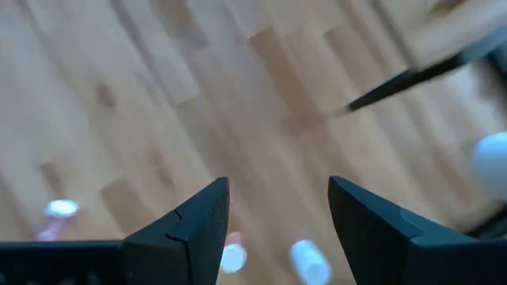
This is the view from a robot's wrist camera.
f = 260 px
1. Lateral shift needed to align the end effector with the white cap at pixel (x=312, y=266)?
0.047 metres right
2. Distance the end effector must still advance to draw level with the white cap at pixel (x=312, y=266)?
~0.111 metres
3. In the wrist camera, up or down from the end effector centerline, how far is the white cap at pixel (x=312, y=266)?
0.162 metres down
